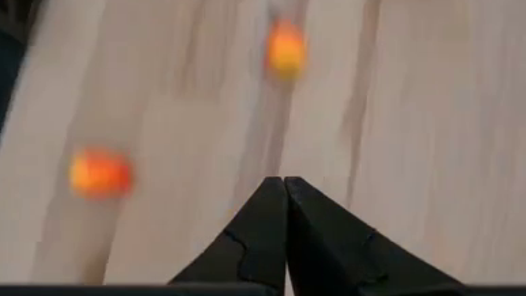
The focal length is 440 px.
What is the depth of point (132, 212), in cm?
27.5
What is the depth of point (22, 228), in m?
0.276
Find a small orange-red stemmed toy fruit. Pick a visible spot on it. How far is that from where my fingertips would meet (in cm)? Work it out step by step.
Where the fingertips would meet: pixel (280, 194), depth: about 10.9 cm
Small orange-red stemmed toy fruit: pixel (102, 175), depth: about 25.9 cm
Ahead = object depth - fingertip depth = 25.9 - 10.9 = 15.0 cm
Right of the fingertips: about -9.1 cm
Down from the fingertips: about 1.4 cm
Total distance = sqrt(ahead^2 + right^2 + down^2) = sqrt(15.0^2 + (-9.1)^2 + 1.4^2) = 17.6 cm
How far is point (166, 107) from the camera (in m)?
0.288
